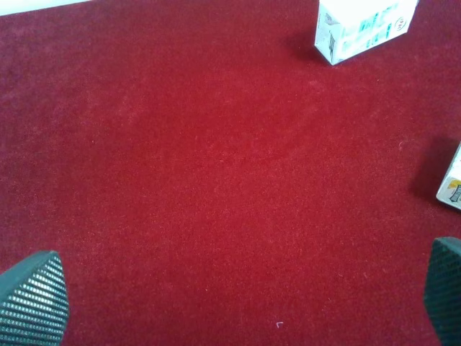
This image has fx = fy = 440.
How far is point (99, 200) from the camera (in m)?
0.430
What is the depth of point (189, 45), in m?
0.551
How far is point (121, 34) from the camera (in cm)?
57.1
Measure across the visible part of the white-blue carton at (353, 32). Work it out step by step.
True size ≈ 11.4 cm
Endpoints: (315, 32), (405, 32)
Size in pixels = 405 - 315 = 90 px
